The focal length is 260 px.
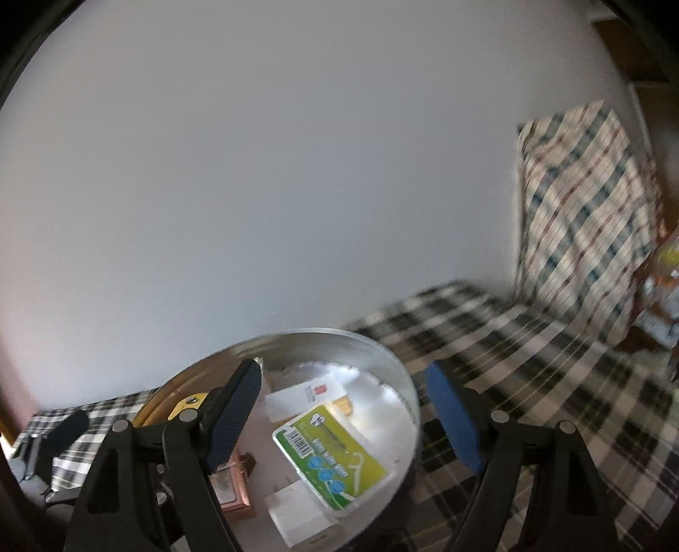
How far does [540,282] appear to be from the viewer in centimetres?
42.0

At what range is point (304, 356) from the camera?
0.940ft

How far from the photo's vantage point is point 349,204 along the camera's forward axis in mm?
360

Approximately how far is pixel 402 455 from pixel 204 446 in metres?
0.157

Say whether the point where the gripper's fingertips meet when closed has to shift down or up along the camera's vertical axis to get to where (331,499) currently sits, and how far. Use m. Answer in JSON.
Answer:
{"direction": "down", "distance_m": 0.089}

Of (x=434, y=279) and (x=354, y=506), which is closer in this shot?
(x=354, y=506)

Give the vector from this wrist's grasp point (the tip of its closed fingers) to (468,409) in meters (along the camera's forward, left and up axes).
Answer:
(-0.057, -0.040, -0.002)

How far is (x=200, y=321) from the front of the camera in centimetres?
34.8

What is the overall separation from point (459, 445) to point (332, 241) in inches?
12.96

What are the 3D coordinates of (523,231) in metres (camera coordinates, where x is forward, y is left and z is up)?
(0.453, -0.393, 0.133)

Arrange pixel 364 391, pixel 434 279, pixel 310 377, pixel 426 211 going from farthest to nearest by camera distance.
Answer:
pixel 434 279, pixel 426 211, pixel 310 377, pixel 364 391

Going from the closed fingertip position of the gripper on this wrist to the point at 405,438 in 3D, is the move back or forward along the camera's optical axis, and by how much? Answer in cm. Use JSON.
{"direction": "forward", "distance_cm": 5.2}

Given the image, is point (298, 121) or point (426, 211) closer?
point (298, 121)

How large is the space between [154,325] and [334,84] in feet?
1.497

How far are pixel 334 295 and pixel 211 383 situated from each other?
217mm

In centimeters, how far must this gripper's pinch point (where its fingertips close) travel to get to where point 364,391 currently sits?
13.4

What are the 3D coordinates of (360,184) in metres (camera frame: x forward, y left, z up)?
(0.355, -0.027, 0.156)

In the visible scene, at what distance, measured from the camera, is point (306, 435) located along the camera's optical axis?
0.504ft

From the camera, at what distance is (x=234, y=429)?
7.8cm

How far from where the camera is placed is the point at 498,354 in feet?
0.824

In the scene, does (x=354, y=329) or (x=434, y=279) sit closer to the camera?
(x=354, y=329)

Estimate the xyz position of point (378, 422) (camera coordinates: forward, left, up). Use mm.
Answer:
(210, -32, -115)

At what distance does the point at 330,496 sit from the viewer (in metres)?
0.124

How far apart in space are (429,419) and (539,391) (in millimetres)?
112

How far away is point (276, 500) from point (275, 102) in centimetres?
44.2

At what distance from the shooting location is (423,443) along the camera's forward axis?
18.1cm

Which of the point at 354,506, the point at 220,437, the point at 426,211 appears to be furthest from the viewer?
the point at 426,211
